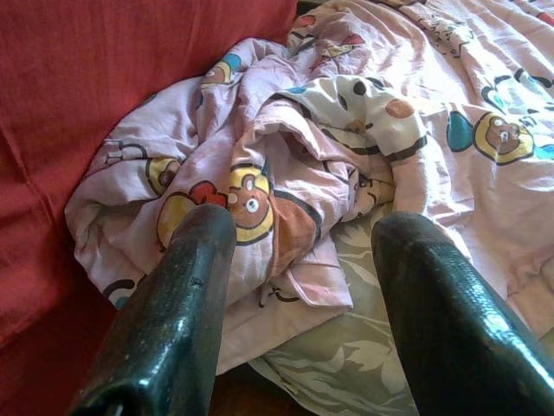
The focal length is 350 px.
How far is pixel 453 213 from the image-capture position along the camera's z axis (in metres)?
0.389

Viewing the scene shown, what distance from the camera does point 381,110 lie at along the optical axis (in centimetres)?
39.1

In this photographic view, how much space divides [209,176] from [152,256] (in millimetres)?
105

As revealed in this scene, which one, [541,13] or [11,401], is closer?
[11,401]

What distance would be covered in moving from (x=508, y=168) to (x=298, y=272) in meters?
0.277

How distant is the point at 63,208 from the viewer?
36.5 cm

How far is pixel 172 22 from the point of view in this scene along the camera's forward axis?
36.4cm

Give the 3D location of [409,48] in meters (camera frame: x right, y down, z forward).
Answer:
(0.241, -0.300, 0.645)

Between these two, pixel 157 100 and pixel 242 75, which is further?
pixel 242 75

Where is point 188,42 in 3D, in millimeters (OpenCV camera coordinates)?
(-111, -202, 416)

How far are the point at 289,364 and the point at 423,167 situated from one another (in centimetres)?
28.1

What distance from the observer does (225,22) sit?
46.5cm

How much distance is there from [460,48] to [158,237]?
62.4cm

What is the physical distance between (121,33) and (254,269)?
243 millimetres

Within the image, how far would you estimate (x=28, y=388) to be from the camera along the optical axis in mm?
390

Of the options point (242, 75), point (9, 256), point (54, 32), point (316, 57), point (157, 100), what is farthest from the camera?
point (316, 57)

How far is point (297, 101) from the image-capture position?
0.392 metres

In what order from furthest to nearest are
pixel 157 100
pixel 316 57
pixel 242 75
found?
pixel 316 57 > pixel 242 75 > pixel 157 100

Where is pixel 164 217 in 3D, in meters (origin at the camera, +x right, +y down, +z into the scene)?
(-0.116, 0.009, 0.349)

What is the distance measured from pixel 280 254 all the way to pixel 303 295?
55 mm

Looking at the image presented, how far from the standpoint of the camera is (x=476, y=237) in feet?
1.302

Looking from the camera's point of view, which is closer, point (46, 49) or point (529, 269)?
point (46, 49)

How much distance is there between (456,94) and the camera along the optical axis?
0.565 m
